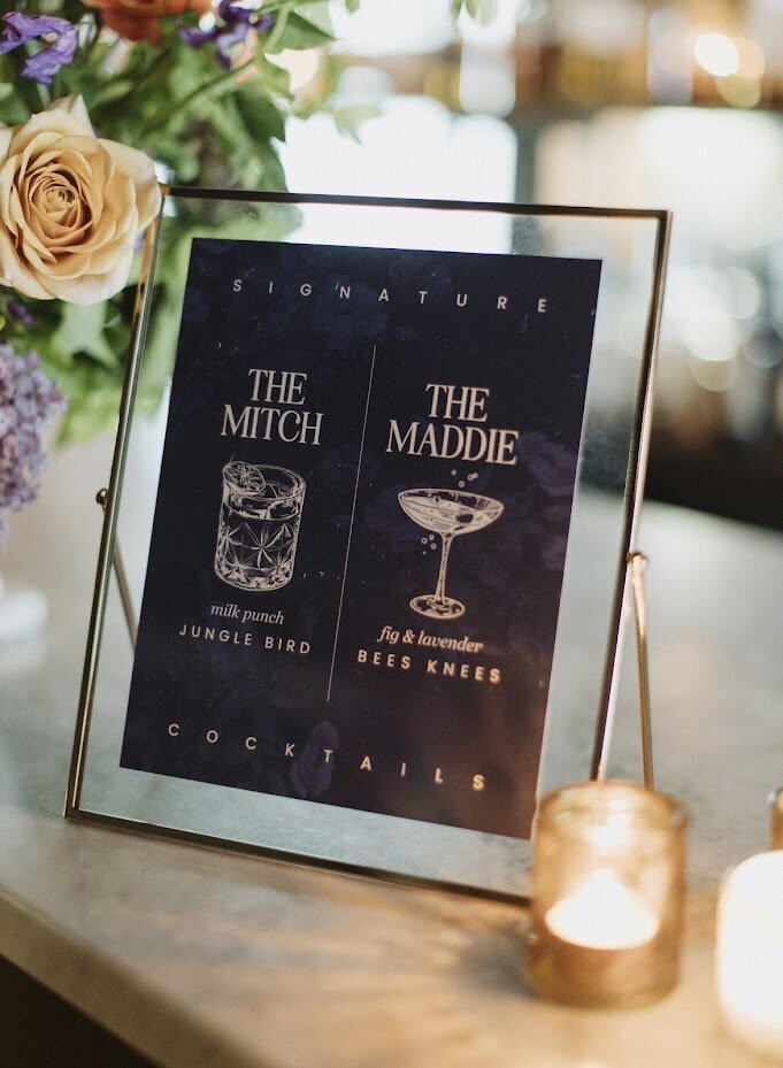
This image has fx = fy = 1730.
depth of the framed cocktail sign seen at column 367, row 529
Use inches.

25.4

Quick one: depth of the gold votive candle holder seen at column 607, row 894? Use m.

0.562

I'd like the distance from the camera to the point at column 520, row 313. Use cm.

63.7

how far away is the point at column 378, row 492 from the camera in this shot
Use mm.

646

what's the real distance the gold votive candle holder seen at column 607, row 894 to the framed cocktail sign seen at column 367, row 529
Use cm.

16.6

